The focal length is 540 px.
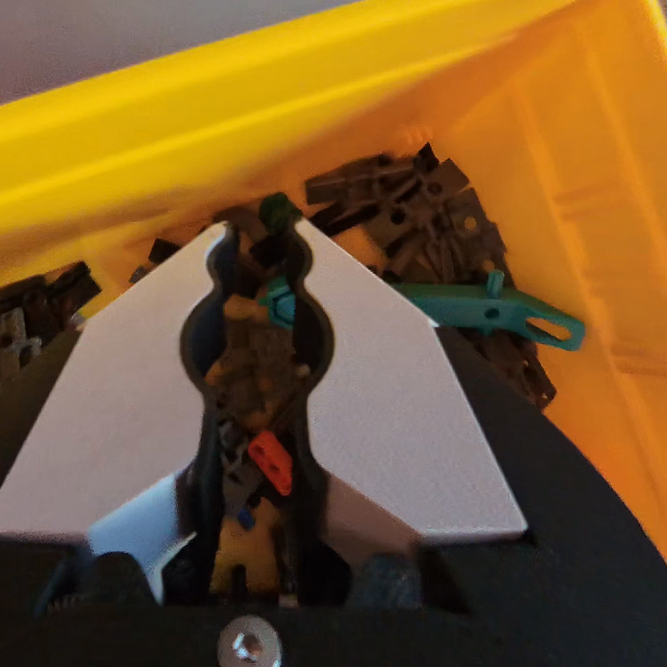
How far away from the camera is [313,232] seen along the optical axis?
12.2 cm

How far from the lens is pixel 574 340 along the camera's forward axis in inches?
6.88

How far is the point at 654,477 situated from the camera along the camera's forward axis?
0.176 metres

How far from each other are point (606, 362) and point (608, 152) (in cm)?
6.2

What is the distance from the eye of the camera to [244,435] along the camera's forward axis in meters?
0.186

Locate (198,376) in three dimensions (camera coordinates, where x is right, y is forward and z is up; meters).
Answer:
(-0.024, 0.091, -0.007)

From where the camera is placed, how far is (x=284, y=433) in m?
0.189

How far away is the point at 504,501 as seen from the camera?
7.3 cm

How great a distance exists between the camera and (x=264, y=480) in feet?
0.624

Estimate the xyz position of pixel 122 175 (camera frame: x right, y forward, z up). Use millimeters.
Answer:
(-49, 115, 36)

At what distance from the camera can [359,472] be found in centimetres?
7.4

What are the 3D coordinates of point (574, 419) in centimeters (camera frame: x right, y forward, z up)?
(7.7, 19.6, -2.7)

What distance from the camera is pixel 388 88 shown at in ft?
0.425
